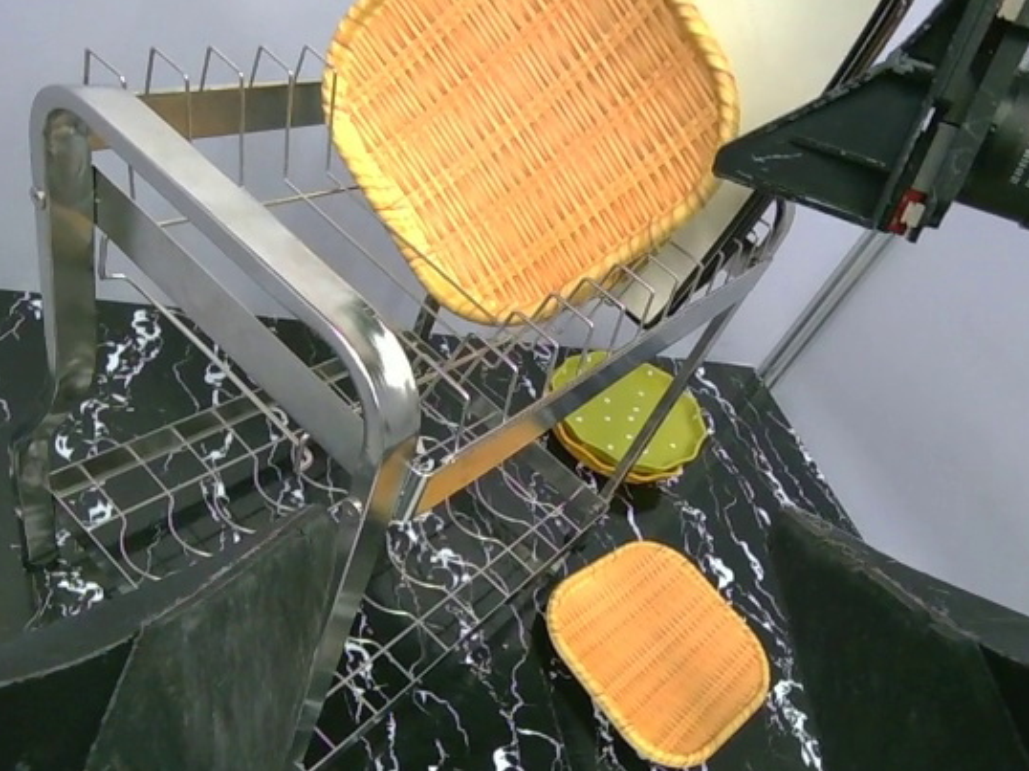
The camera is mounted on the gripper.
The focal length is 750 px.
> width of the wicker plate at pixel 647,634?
19 centimeters
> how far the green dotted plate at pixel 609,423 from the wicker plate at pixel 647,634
27 centimeters
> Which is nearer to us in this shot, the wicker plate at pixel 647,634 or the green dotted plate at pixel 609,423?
the wicker plate
